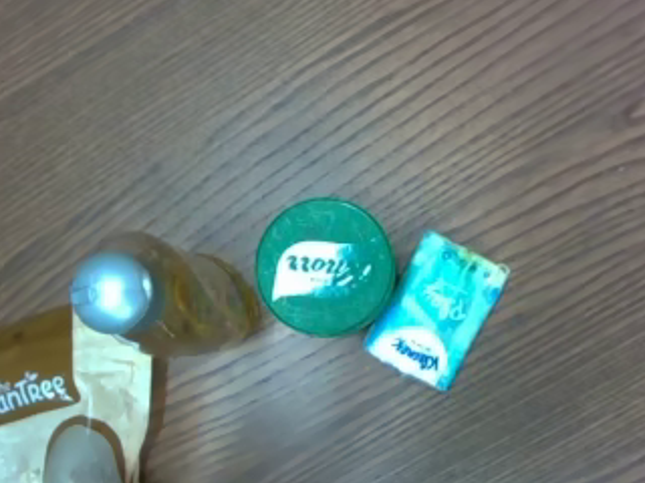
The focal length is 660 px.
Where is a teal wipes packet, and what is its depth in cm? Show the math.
Position in the image: (420, 337)
Endpoints: (403, 370), (468, 252)
Apparent size = sqrt((468 - 403)^2 + (370 - 252)^2) = 135 px
Actual size ≈ 7.2 cm
Distance from the camera = focal length * actual size / apparent size = 660 * 7.2 / 135 = 35.2 cm
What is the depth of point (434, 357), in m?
0.350
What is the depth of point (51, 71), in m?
0.422
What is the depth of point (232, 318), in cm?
34.8
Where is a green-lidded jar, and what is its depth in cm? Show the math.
Position in the image: (327, 264)
Endpoints: (256, 266), (394, 266)
Apparent size = 394 - 256 = 138 px
Actual size ≈ 6.3 cm
Distance from the camera = focal length * actual size / apparent size = 660 * 6.3 / 138 = 30.1 cm
